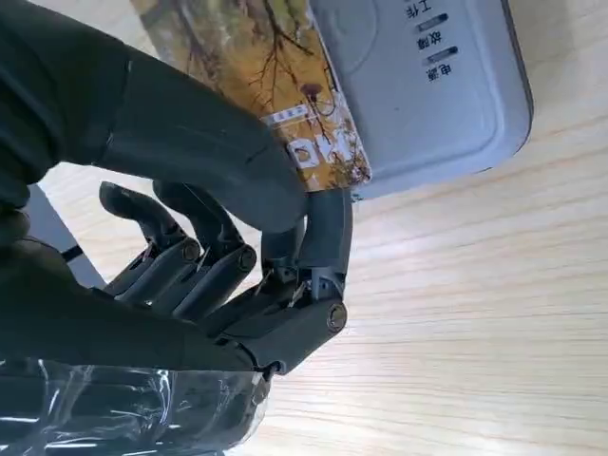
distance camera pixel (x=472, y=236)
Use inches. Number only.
5.6

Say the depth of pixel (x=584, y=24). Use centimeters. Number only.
10.0

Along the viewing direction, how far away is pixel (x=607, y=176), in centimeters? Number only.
11.3

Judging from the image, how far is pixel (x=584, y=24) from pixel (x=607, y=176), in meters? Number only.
0.042

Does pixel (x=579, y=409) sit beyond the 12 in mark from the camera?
No.

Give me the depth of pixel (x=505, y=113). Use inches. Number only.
3.9

